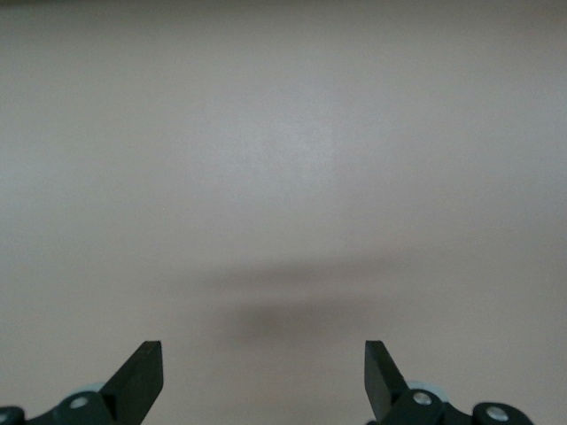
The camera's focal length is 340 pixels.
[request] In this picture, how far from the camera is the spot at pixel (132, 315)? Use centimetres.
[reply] 54.7 centimetres.
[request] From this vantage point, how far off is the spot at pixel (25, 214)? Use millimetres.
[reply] 539 millimetres.
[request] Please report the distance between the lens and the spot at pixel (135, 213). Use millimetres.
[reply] 536 millimetres.
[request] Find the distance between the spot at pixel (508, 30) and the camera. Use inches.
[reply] 20.0 inches.
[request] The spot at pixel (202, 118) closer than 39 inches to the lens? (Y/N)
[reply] Y.
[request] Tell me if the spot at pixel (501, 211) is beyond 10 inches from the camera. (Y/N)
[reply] Y.
